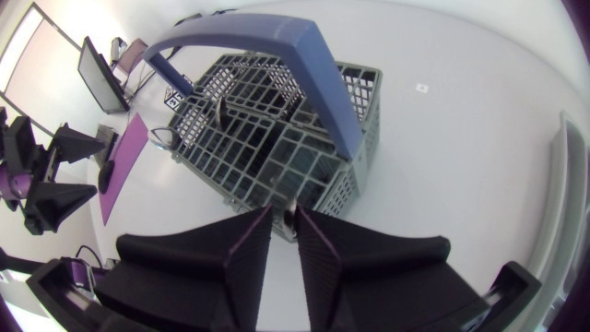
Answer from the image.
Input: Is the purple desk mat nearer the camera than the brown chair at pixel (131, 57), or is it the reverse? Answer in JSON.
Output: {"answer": "purple desk mat"}
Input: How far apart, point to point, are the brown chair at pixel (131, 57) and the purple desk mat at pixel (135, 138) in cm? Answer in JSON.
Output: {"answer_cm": 161.6}
